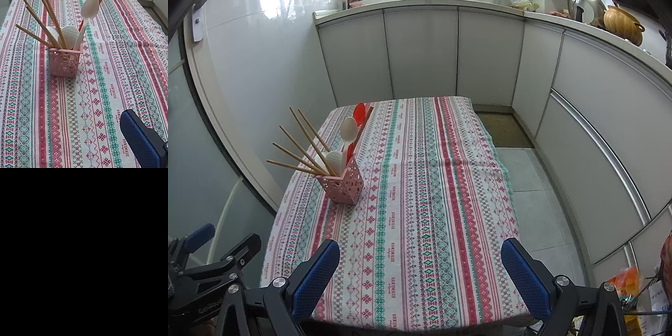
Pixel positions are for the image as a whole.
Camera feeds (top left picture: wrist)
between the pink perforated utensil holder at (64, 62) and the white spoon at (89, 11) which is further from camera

the pink perforated utensil holder

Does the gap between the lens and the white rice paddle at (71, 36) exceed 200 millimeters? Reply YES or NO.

YES

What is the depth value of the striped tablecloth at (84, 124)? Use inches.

14.1 inches

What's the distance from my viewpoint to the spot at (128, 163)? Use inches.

12.6 inches

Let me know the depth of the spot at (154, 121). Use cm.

38.3 centimeters

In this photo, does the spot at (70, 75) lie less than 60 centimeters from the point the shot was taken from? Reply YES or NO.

YES

